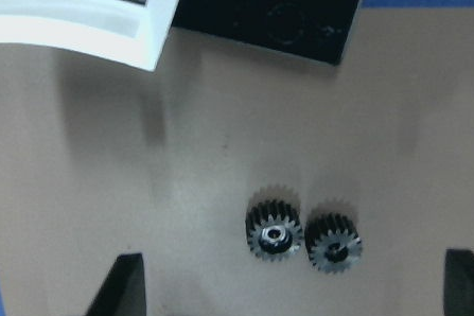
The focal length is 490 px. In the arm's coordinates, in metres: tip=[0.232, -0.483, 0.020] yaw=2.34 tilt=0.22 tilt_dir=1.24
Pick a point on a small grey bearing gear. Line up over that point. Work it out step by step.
Small grey bearing gear: pixel (275, 233)
Where the gripper would land: (277, 212)
Gap right in the picture: about -0.001 m
Gap up in the picture: about -0.011 m
Picture right, in the arm's axes = (cos(yaw), sin(yaw)) = (cos(2.34), sin(2.34)) = (-0.696, 0.718)
Picture up, in the arm's axes = (-sin(yaw), cos(yaw)) = (-0.718, -0.696)
Move = gap right * picture right + gap up * picture up = -0.001 * (-0.696, 0.718) + (-0.011) * (-0.718, -0.696) = (0.009, 0.007) m
Goal = tip + move = (0.232, -0.483) + (0.009, 0.007) = (0.241, -0.476) m
Distance to move = sqrt(0.009^2 + 0.007^2) = 0.011 m
Lined up before moving (within 0.02 m)? 0.011 < 0.02, so yes
